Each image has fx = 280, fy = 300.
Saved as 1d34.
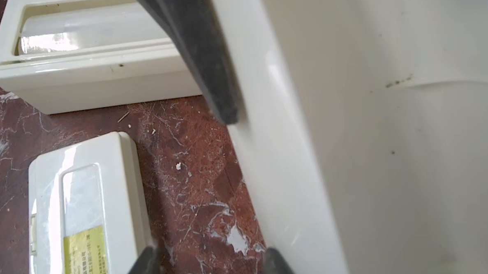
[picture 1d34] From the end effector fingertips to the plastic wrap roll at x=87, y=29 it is 21.1 centimetres.
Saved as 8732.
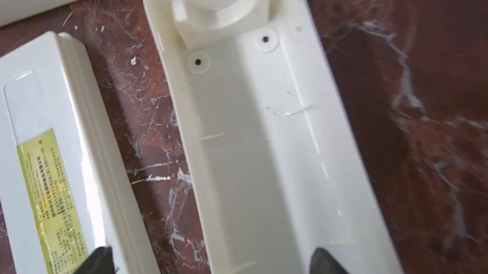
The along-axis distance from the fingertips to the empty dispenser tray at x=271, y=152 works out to 10.4 centimetres.
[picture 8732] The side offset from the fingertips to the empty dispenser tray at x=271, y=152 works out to 4.5 centimetres to the right.
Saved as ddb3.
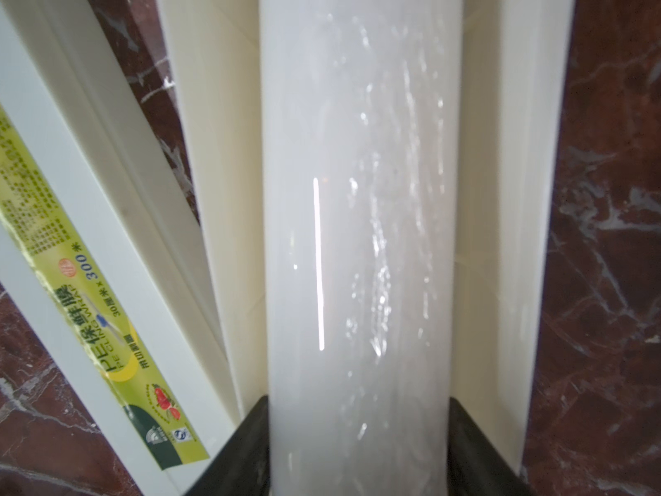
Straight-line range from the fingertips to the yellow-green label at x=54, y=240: 13.9 centimetres.
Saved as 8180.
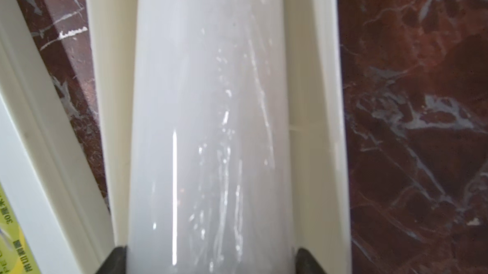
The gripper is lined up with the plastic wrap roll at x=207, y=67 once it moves 0.1 centimetres to the left and 5.9 centimetres up.
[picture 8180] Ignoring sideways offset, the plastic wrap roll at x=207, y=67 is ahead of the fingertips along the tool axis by 1.6 centimetres.
